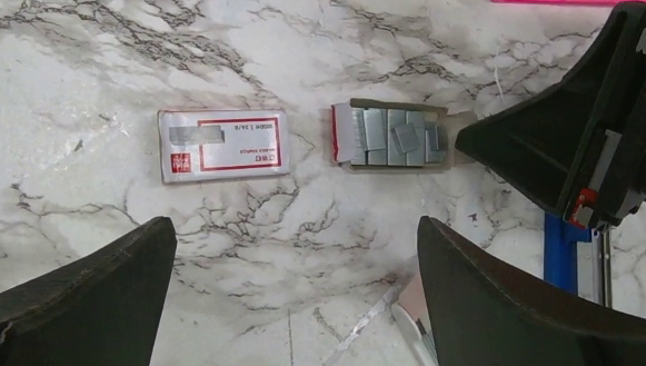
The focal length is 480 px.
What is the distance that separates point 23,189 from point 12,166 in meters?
0.013

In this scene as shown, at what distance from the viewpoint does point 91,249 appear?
0.819 ft

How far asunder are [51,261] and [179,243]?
2.50 inches

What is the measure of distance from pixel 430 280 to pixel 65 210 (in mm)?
198

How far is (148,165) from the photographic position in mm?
259

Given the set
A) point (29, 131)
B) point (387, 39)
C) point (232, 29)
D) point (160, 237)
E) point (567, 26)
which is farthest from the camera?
point (567, 26)

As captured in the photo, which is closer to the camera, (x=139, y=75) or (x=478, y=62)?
(x=139, y=75)

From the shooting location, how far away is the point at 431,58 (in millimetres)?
312

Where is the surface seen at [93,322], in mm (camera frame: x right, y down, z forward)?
(-45, 27, 94)

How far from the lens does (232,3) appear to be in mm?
274

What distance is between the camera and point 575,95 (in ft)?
0.722

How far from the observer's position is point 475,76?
0.321 m

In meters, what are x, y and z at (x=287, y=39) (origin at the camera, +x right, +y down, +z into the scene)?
(-0.021, -0.085, 0.284)

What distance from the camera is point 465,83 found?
31.9 centimetres

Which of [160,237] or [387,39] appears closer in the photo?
[160,237]

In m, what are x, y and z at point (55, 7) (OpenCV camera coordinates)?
(-0.141, -0.092, 0.246)

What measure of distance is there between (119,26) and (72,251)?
12.2 cm

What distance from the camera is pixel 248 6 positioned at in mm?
277

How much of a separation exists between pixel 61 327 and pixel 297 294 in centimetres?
20.5

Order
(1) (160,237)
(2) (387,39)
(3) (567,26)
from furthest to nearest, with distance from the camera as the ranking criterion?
(3) (567,26), (2) (387,39), (1) (160,237)

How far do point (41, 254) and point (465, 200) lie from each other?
24.8 cm

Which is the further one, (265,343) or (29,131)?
(265,343)

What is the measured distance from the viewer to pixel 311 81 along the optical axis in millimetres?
287
